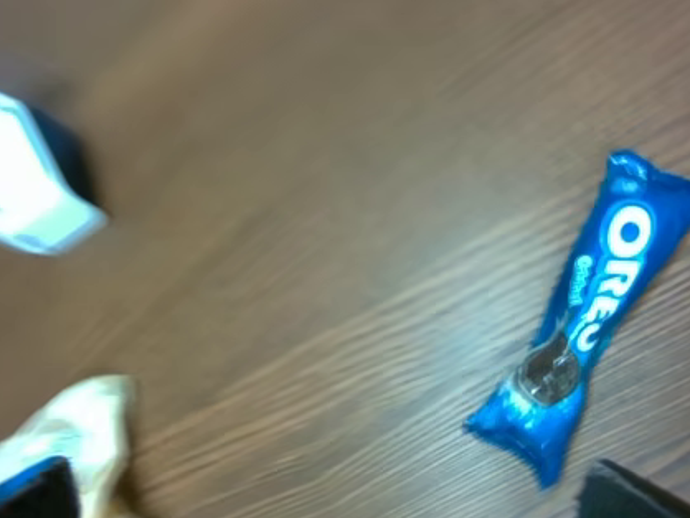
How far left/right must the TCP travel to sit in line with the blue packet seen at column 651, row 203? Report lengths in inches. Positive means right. +6.9
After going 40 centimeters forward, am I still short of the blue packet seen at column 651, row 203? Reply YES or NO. NO
